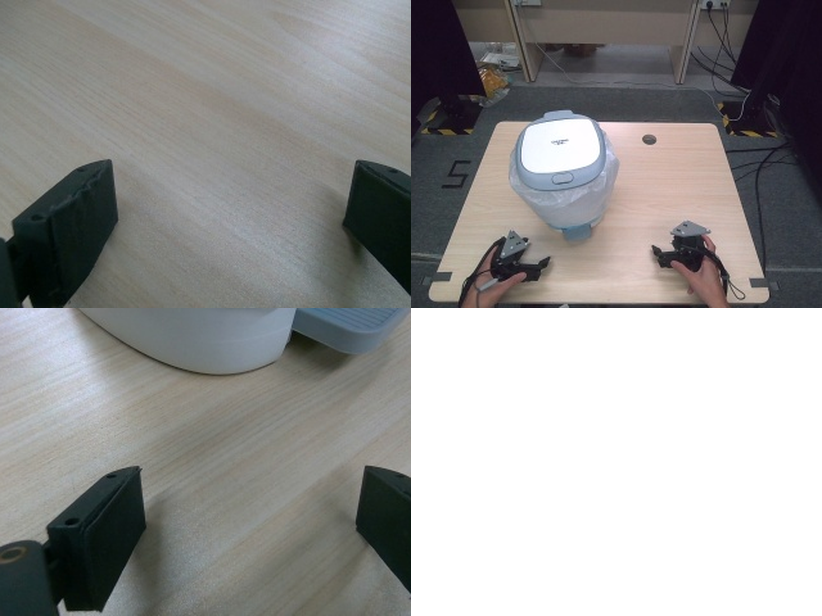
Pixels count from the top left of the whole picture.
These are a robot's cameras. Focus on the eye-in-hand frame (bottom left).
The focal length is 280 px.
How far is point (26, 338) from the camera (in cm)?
15.4
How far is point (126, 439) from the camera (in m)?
0.124
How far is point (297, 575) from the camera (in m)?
0.098
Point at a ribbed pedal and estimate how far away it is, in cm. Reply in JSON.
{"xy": [348, 327], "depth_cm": 11.2}
